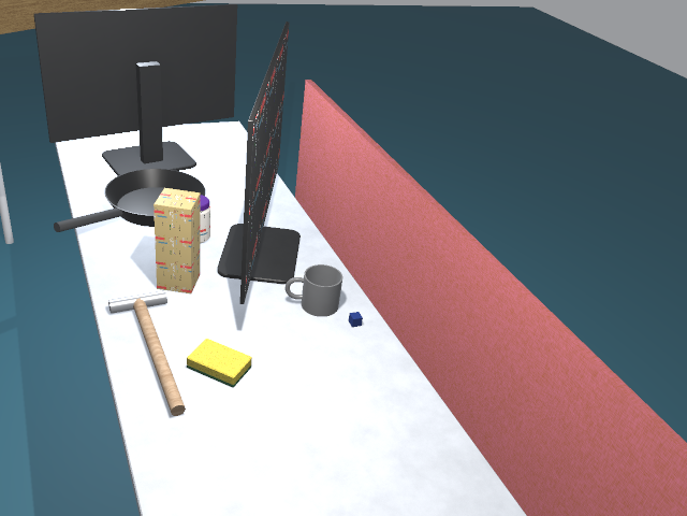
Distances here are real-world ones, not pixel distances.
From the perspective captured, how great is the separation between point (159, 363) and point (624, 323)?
1.974m

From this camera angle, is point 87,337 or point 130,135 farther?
point 87,337

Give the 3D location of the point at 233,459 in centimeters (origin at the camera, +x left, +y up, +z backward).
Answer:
(17.6, -32.2, -111.2)

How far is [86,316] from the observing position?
7.558ft

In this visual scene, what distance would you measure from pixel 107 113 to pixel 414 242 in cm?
85.2

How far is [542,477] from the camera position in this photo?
140.0 cm

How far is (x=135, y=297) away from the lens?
1382 millimetres

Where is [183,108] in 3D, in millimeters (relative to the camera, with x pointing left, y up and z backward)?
(439, 409, -1898)

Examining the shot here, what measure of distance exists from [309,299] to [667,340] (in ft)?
5.664

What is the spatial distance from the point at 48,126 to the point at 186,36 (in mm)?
414

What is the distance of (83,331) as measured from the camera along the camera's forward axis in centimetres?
224.1

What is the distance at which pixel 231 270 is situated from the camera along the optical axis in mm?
1525

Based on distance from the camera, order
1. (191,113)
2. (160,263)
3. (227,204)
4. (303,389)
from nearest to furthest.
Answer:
(303,389)
(160,263)
(227,204)
(191,113)

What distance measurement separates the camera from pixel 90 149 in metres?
1.941

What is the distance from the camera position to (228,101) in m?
1.968

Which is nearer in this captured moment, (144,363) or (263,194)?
(144,363)

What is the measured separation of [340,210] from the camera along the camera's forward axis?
2.138m
